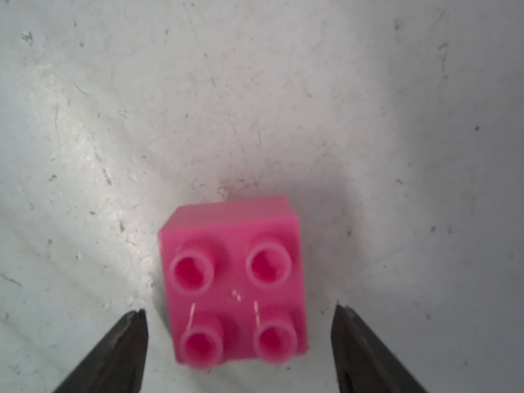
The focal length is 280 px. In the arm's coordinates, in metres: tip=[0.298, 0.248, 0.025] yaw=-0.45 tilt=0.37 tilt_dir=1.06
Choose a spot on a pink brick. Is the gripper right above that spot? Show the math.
Pink brick: pixel (233, 284)
Spot straight below the gripper: (237, 308)
Offset right in the image ~ -0.002 m
Offset up in the image ~ 0.023 m
Image right, in the arm's axes = (cos(yaw), sin(yaw)) = (cos(-0.45), sin(-0.45)) = (0.900, -0.435)
Image up, in the arm's axes = (-sin(yaw), cos(yaw)) = (0.435, 0.900)
Move = offset right * image right + offset up * image up = -0.002 * (0.900, -0.435) + 0.023 * (0.435, 0.900) = (0.008, 0.022) m
Target = tip + move = (0.298, 0.248) + (0.008, 0.022) = (0.306, 0.270) m
Length of the move = sqrt(0.008**2 + 0.022**2) = 0.023 m
Lined up (within 0.02 m)? 0.023 >= 0.02, so no
